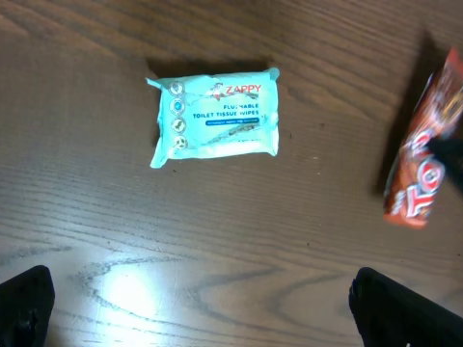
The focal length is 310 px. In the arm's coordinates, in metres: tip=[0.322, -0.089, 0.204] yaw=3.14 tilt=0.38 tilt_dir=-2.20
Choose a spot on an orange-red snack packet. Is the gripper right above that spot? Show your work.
Orange-red snack packet: pixel (417, 172)
Spot straight below the gripper: (147, 176)
Error right in the picture ≈ 0.280 m
Error up in the picture ≈ 0.004 m
Picture right, in the arm's axes = (cos(yaw), sin(yaw)) = (cos(3.14), sin(3.14)) = (-1.000, 0.002)
Picture up, in the arm's axes = (-sin(yaw), cos(yaw)) = (-0.002, -1.000)
Move = error right · picture right + error up · picture up = 0.280 · (-1.000, 0.002) + 0.004 · (-0.002, -1.000) = (-0.280, -0.003) m
New position = tip + move = (0.322, -0.089) + (-0.280, -0.003) = (0.042, -0.092) m
Distance to move = √((-0.280)² + (-0.003)²) = 0.280 m
Lined up (within 0.02 m)? 0.280 ≥ 0.02, so no
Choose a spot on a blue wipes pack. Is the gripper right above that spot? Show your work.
Blue wipes pack: pixel (218, 119)
Spot straight below the gripper: (147, 176)
Error right in the picture ≈ 0.060 m
Error up in the picture ≈ 0.055 m
Picture right, in the arm's axes = (cos(yaw), sin(yaw)) = (cos(3.14), sin(3.14)) = (-1.000, 0.002)
Picture up, in the arm's axes = (-sin(yaw), cos(yaw)) = (-0.002, -1.000)
Move = error right · picture right + error up · picture up = 0.060 · (-1.000, 0.002) + 0.055 · (-0.002, -1.000) = (-0.060, -0.055) m
New position = tip + move = (0.322, -0.089) + (-0.060, -0.055) = (0.262, -0.144) m
Distance to move = √((-0.060)² + (-0.055)²) = 0.081 m
Lined up (within 0.02 m)? 0.081 ≥ 0.02, so no
